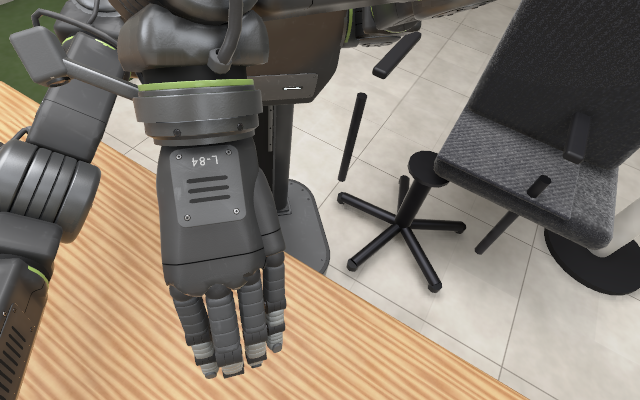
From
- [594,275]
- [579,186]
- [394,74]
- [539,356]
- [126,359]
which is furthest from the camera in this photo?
[394,74]

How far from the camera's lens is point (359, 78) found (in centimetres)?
228.1

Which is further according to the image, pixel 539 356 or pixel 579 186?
pixel 539 356

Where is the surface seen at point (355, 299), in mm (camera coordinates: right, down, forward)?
(60, 169, 623)

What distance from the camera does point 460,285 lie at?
4.903 feet

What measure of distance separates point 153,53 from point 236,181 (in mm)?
69

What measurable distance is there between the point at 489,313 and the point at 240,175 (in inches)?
58.99

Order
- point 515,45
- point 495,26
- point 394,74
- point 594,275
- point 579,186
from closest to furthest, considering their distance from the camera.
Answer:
point 515,45, point 579,186, point 594,275, point 394,74, point 495,26

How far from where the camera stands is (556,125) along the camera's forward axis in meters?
1.181

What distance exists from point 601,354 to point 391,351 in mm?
1295

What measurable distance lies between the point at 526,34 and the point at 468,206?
0.869 meters

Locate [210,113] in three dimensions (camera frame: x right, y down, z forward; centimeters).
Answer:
(-5.1, -4.1, 17.2)

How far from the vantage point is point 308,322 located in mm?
591

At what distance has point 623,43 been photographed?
0.958 m

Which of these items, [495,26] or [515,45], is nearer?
[515,45]

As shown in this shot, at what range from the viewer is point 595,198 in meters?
1.139

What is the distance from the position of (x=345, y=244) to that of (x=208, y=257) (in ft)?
4.530

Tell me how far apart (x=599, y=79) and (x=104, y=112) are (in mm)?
1230

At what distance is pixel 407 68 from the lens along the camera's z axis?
2410mm

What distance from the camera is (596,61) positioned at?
1.014m

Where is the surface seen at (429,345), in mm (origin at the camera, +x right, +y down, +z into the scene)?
(176, 234, 590)

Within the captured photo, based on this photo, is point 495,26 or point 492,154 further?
point 495,26

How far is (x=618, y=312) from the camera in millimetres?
1503
